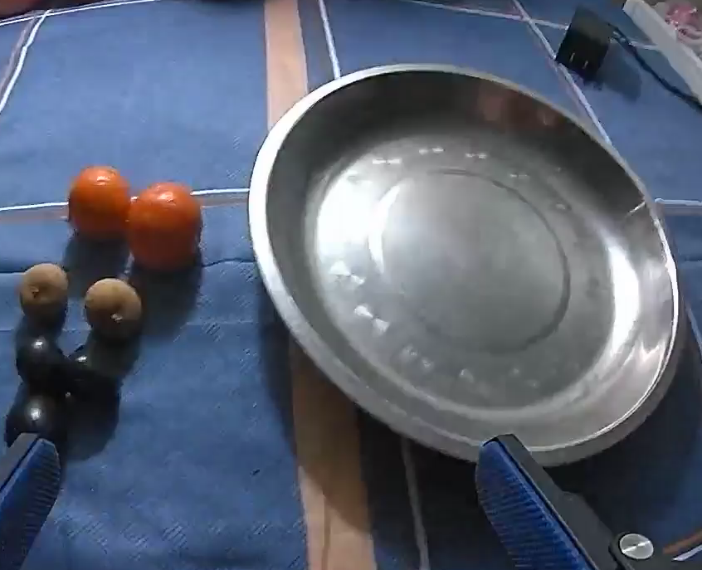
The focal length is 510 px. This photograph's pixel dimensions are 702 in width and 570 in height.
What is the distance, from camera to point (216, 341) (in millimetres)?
218

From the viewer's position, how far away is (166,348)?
0.213 metres

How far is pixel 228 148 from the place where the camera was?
274mm

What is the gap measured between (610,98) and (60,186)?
0.417 metres

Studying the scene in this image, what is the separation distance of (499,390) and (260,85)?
0.228 metres

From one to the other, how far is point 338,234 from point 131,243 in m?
0.102

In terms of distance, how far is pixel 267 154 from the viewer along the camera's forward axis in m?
0.237

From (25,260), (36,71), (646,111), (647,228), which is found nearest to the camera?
(25,260)

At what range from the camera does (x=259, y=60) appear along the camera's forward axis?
1.046 ft

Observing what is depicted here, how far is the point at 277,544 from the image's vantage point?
17.8 cm

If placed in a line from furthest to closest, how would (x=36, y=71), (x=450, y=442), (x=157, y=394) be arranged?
(x=36, y=71)
(x=157, y=394)
(x=450, y=442)

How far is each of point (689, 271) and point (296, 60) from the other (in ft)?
0.986

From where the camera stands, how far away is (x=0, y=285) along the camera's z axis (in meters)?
0.213

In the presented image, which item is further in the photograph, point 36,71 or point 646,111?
point 646,111

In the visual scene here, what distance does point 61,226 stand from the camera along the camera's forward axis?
0.235 m

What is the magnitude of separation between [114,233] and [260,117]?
116 millimetres

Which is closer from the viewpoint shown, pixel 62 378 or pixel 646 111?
pixel 62 378

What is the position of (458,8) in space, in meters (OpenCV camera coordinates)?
(0.105, -0.244, 0.402)

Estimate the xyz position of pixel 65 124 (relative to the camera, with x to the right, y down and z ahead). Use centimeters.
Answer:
(-17.5, -10.3, 27.2)

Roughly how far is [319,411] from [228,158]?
0.488 feet

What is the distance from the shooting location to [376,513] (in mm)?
191

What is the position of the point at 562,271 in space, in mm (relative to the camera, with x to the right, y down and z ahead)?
(119, -8, 269)

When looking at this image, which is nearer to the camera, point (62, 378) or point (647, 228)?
point (62, 378)
